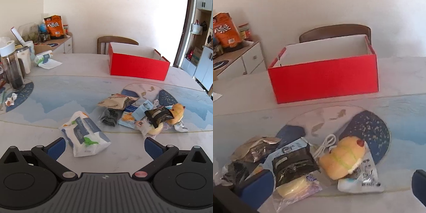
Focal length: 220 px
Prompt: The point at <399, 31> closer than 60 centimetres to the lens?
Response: Nope

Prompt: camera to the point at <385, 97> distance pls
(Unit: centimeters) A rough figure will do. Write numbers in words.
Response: Fifty-five centimetres

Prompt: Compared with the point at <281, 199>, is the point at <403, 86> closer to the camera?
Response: Nope

